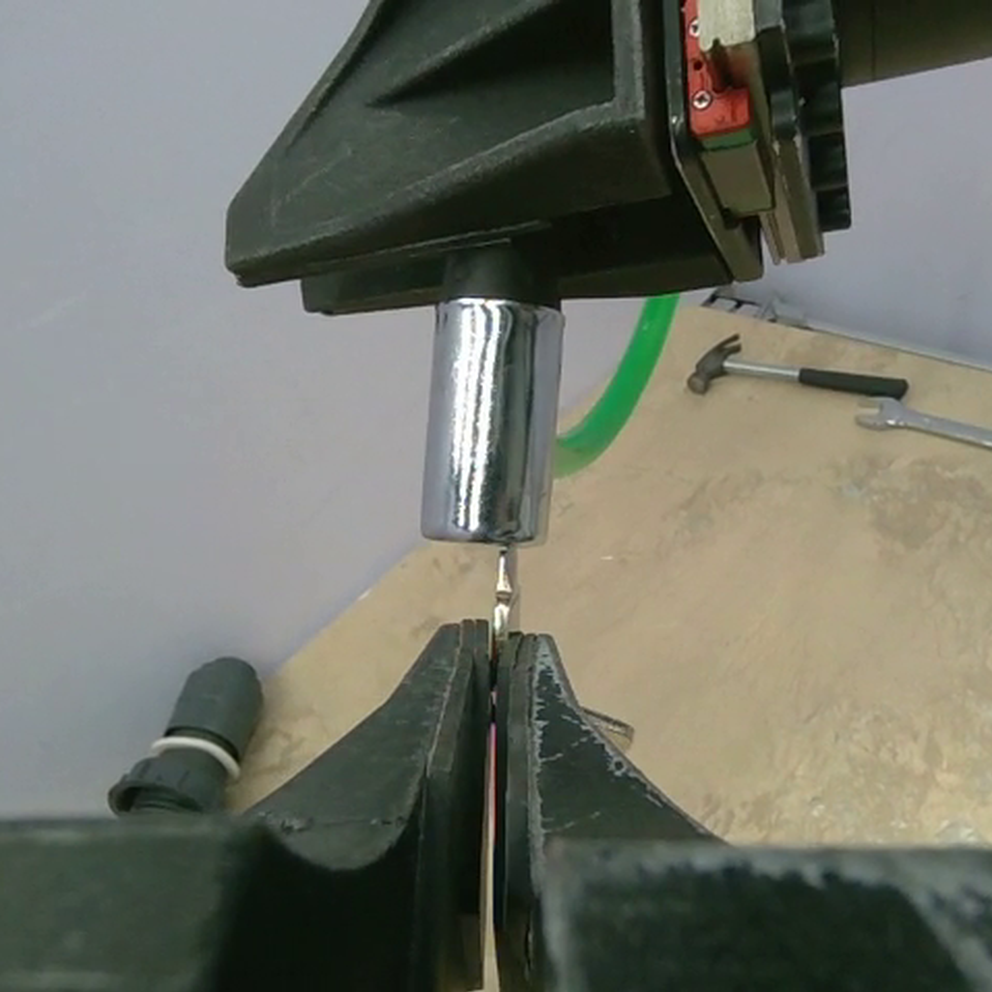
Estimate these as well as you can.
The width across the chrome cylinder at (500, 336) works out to 20 mm.
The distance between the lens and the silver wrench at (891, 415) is 649 mm.
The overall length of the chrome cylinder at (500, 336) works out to 38 mm.
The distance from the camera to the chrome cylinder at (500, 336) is 142 mm.
